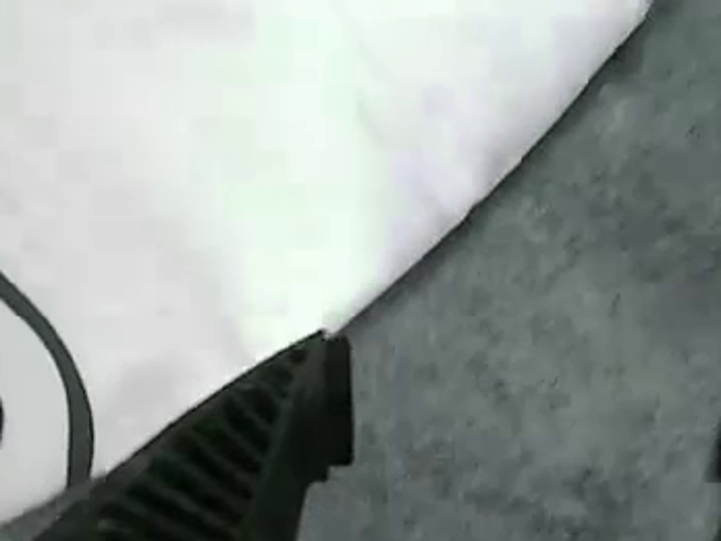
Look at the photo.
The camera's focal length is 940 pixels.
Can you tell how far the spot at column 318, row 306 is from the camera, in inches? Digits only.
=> 8.7
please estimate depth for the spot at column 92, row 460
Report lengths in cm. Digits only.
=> 24.4
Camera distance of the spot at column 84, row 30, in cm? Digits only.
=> 19.7
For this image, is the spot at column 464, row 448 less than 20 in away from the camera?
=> Yep
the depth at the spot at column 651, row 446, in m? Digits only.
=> 0.229
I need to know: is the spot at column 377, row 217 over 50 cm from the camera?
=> Nope
